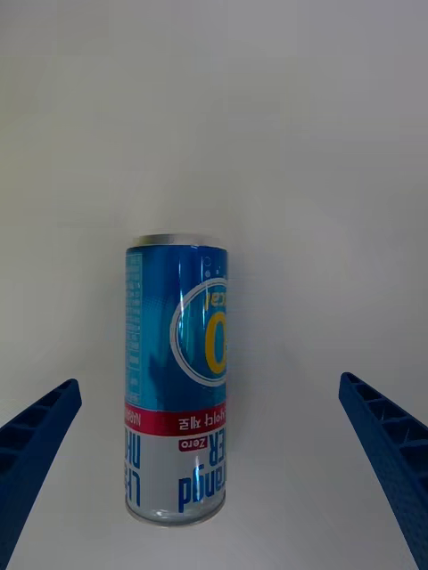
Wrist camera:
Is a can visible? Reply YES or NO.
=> YES.
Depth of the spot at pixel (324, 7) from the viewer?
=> 20.0 cm.
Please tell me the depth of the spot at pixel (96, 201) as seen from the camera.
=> 21.6 cm.
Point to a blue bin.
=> Not in frame.
